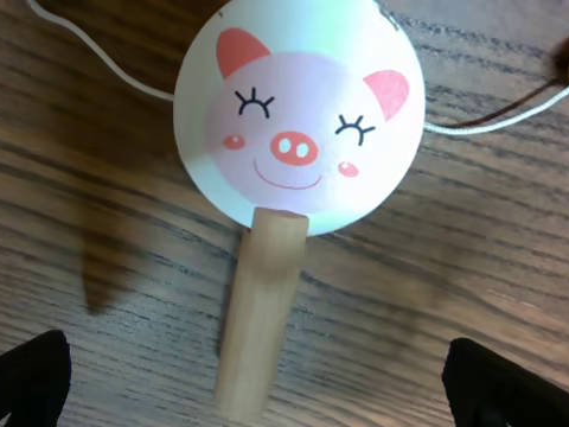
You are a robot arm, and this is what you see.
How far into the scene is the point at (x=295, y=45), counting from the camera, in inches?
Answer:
around 2.9 inches
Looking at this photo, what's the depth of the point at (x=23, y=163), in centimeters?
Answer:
around 8.6 centimeters
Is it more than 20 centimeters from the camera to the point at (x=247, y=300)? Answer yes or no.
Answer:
no
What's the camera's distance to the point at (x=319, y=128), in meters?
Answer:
around 0.078 meters
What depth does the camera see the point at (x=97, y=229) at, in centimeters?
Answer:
around 9.4 centimeters
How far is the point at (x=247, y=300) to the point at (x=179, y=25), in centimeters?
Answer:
around 6.2 centimeters
